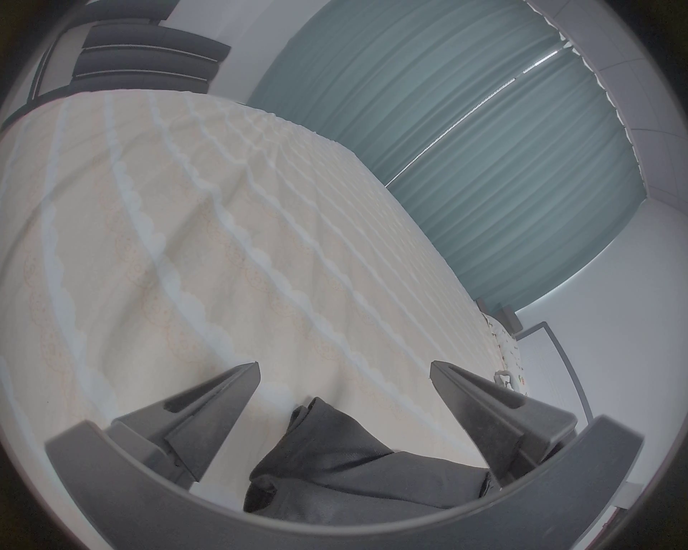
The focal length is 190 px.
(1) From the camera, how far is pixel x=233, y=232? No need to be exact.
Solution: 16 centimetres.
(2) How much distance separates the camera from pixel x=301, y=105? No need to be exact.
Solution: 131 centimetres.
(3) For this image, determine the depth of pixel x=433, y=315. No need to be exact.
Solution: 41 centimetres.
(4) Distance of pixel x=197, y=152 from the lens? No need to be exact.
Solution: 17 centimetres.
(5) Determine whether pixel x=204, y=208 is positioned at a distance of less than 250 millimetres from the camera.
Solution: Yes.
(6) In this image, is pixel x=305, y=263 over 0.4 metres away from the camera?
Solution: No.
